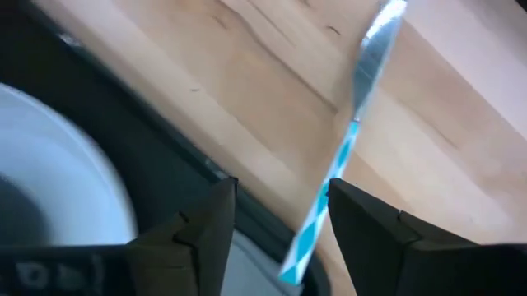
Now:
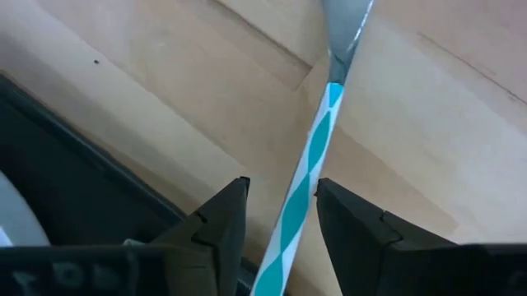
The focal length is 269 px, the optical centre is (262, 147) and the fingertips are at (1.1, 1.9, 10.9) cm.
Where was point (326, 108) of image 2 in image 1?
[351, 136]
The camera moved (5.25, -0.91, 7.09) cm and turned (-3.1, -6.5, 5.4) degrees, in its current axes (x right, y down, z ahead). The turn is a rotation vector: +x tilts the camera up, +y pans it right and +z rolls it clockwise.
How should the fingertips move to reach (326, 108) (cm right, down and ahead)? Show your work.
In image 1: (351, 136)
Lens distortion: small
Without the rotation = (351, 136) rotated by (3.1, 6.5, -5.4) degrees = (385, 110)
Shift in x = 385 − 326 = 59 px
Pixels from centre = 385 − 262 = 123 px
Depth = (focal length × move right − pixels from centre × move ahead) ÷ shift = (269 × 5.25 − 123 × 7.09) ÷ 59 = (1412.25 − 872.07) ÷ 59 = 540.18 ÷ 59 = 9.2 cm
Right of the camera = (x − centre x) × depth ÷ focal length = (326 − 262) × 9.2 ÷ 269 = 2.2 cm
Down from the camera = (y − centre y) × depth ÷ focal length = (108 − 147) × 9.2 ÷ 269 = -1.3 cm
Offset = (right, down, depth) − fingertips = (2.2, -1.3, 9.2) − (1.1, 1.9, 10.9) = (1.1, -3.2, -1.7) cm
Is that point where the fingertips would close? no
